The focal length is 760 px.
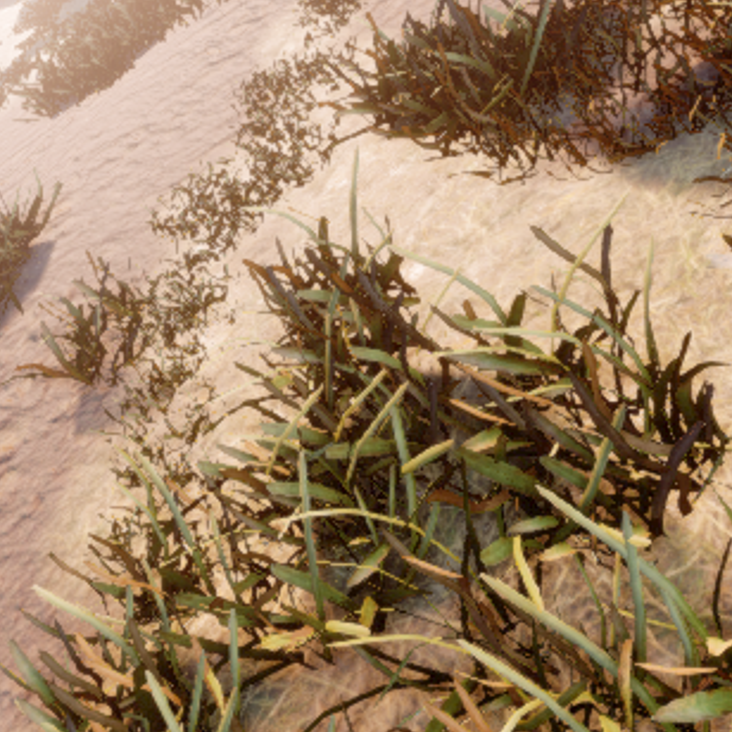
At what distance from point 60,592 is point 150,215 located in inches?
222

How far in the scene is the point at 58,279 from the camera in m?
9.74

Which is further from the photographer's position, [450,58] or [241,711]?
[450,58]

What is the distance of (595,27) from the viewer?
6.64m

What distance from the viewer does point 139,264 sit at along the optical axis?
9282mm

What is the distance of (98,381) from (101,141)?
6.65m

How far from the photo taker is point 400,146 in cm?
790

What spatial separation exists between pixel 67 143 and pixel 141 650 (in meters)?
11.6

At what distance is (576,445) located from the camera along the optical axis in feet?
12.9

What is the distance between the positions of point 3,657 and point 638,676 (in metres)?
4.59

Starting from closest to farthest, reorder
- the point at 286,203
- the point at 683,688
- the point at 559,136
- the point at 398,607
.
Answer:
the point at 683,688 → the point at 398,607 → the point at 559,136 → the point at 286,203

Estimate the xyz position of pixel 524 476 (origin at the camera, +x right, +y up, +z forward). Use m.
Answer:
(0.70, -0.47, 3.93)

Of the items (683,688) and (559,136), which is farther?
(559,136)

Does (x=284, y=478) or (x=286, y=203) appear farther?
(x=286, y=203)

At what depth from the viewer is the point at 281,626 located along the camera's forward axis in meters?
4.73

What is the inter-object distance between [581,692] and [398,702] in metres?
1.31

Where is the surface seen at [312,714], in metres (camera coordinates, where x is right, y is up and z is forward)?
(-0.34, -1.79, 4.46)

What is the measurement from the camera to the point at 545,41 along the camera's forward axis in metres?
6.89

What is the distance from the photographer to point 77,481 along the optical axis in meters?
6.91

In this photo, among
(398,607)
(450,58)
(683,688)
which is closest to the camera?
(683,688)

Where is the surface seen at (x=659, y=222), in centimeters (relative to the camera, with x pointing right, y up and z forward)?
(180, 95, 512)

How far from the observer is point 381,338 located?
17.3ft

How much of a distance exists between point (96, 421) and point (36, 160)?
8.85m
